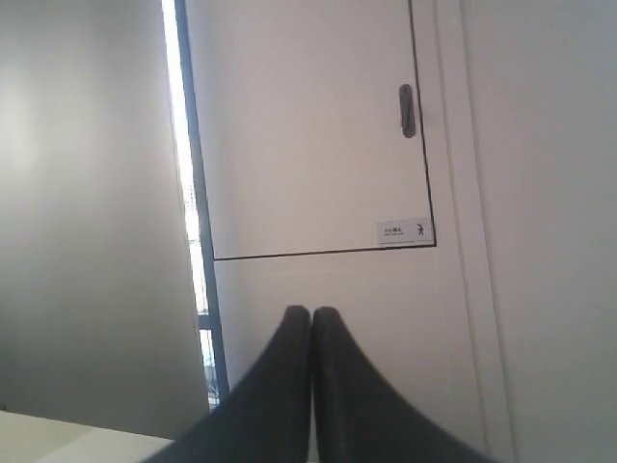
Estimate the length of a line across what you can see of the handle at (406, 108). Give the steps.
True span ≈ 10.6 cm
Opposite edges: (404, 84), (409, 137)
Apparent span = √((409 - 404)² + (137 - 84)²) = 53 px
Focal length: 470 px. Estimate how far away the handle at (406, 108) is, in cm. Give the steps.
Distance from the camera = focal length × true span / apparent span = 470 × 10.6 / 53 = 94.0 cm
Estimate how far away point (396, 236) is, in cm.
101.1
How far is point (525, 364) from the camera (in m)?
0.903
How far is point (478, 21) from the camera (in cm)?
89.9
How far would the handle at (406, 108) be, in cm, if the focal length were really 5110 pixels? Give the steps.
Distance from the camera = focal length × true span / apparent span = 5110 × 10.6 / 53 = 1022.0 cm
